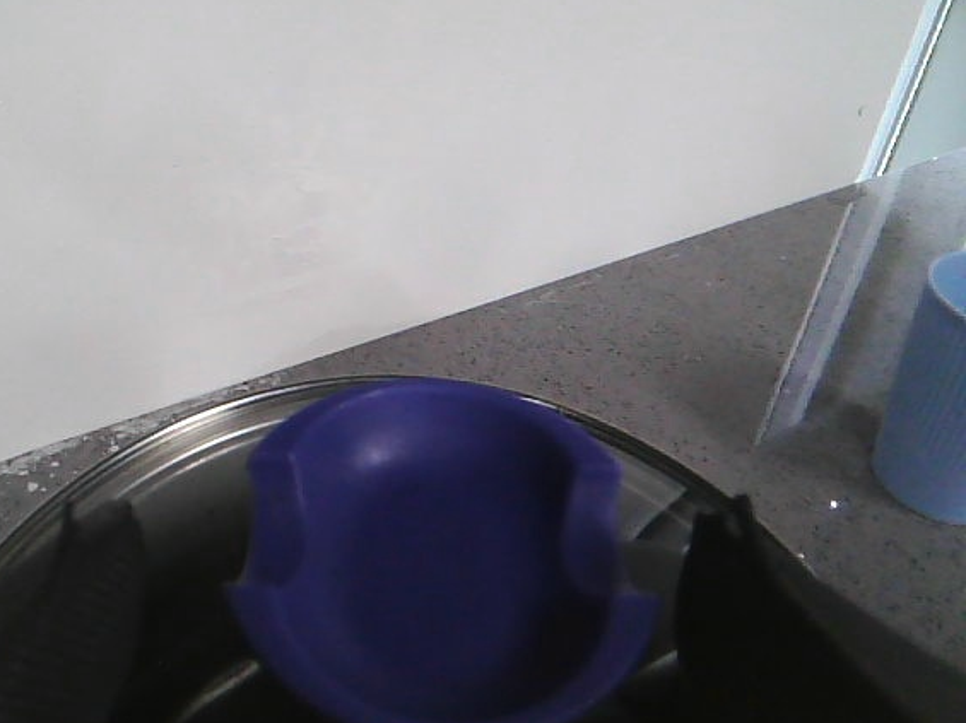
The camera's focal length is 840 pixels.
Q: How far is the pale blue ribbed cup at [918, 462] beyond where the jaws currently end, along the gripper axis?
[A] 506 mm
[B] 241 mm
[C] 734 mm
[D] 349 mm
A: [B]
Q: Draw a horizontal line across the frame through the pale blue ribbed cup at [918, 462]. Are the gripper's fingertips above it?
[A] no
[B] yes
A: [A]
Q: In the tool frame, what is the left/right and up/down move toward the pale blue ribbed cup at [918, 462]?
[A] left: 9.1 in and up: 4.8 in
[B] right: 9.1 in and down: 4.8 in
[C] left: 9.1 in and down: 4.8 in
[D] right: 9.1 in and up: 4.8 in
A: [B]
